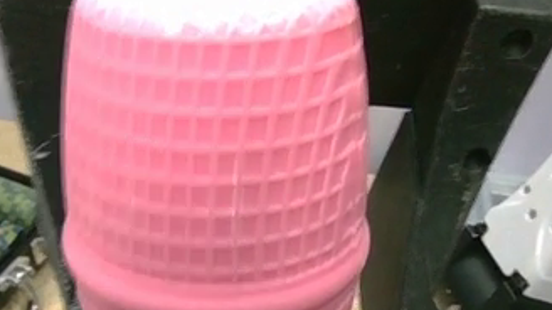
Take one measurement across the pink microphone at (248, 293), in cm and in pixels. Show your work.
Real size ≈ 3.8 cm
Opposite edges: (79, 293), (354, 293)
Apparent size = 354 - 79 = 275 px
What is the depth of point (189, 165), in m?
0.083
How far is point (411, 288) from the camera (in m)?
0.189
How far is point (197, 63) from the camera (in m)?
0.078
